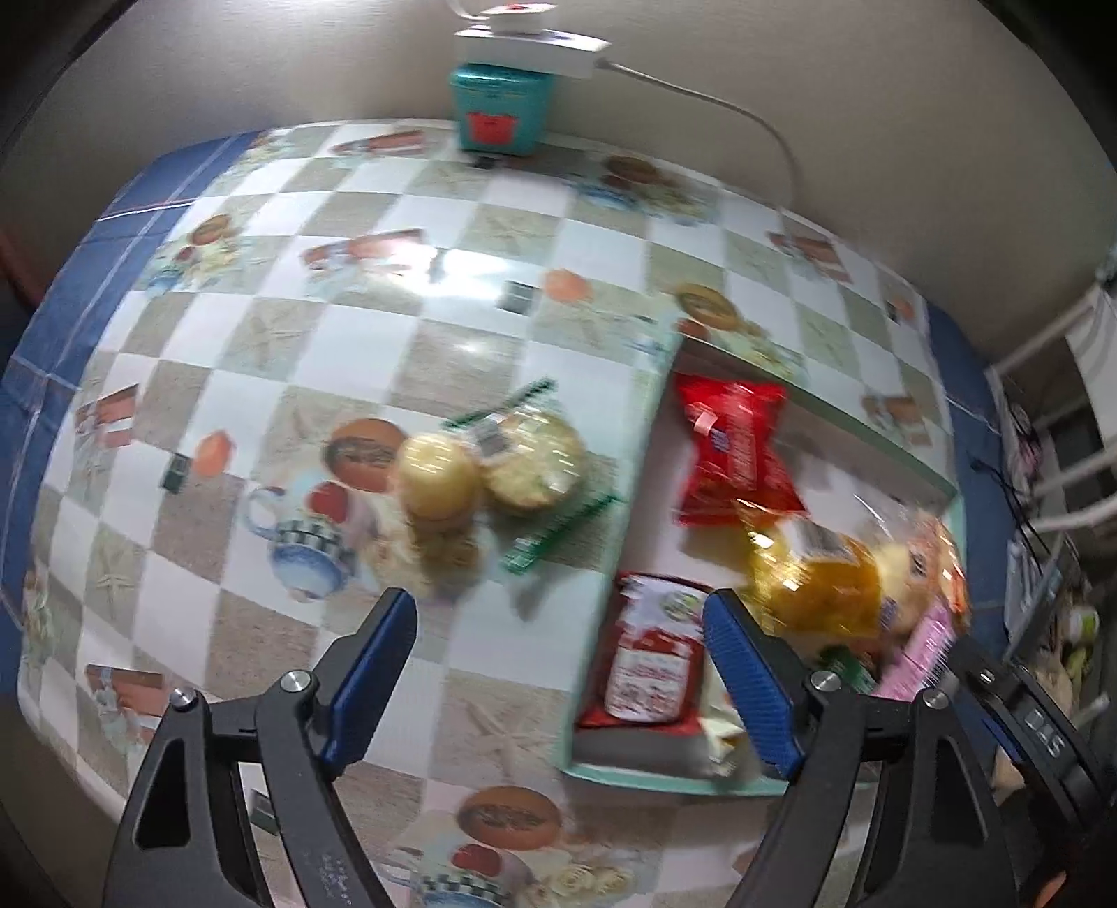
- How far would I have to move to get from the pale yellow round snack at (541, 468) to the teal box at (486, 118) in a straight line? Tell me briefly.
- roughly 30.8 centimetres
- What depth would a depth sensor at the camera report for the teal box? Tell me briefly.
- Looks like 25.9 centimetres.
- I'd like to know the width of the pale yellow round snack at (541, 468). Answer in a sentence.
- My estimate is 3.5 centimetres.
